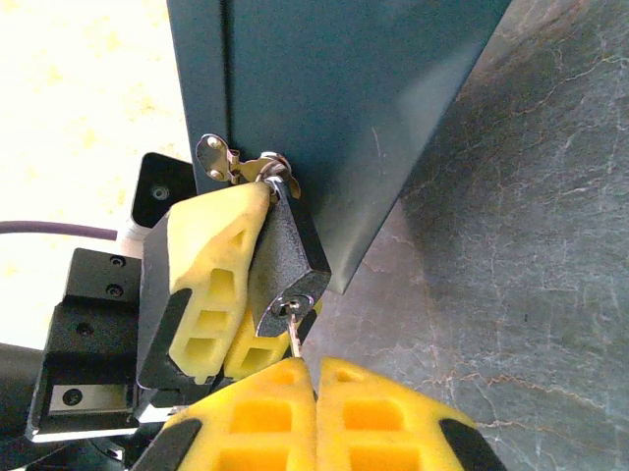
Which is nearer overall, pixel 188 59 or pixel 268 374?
pixel 268 374

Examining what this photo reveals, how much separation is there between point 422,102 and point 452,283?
10.9 centimetres

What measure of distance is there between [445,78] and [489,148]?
0.104 metres

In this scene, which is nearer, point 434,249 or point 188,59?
point 188,59

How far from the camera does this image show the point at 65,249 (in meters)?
0.569

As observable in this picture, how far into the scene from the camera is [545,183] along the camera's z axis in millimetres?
143

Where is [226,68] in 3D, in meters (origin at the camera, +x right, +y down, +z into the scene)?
(-0.026, -0.046, 0.106)

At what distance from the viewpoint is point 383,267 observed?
0.236m

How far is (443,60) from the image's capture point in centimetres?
8.1

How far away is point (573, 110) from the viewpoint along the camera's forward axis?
0.455ft

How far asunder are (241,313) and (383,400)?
6.3 cm

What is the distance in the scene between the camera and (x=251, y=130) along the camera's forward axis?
0.398ft

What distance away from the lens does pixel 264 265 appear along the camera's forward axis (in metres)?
0.111

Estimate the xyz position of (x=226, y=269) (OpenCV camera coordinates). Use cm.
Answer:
(-2.7, 1.1, 11.3)

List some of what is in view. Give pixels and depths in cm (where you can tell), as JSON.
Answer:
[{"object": "padlock", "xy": [290, 255], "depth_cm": 10.3}, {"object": "small silvery latch", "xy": [218, 157], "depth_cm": 13.3}, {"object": "key", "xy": [294, 339]}]

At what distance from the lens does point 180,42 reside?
10.3cm

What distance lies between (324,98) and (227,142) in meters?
0.041

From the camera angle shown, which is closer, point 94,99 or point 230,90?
point 230,90
